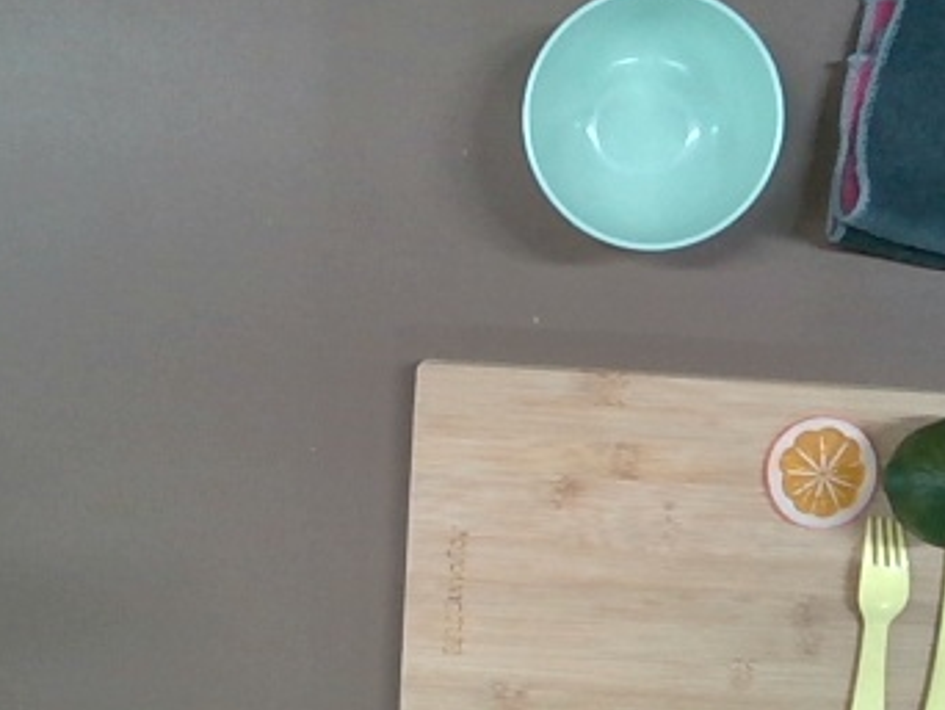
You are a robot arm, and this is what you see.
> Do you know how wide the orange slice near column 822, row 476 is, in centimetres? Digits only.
5.5
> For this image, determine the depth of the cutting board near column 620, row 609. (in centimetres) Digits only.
56.1
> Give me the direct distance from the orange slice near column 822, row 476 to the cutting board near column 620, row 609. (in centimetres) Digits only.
12.5
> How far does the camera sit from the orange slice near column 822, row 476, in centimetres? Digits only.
54.6
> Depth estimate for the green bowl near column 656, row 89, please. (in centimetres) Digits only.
52.5
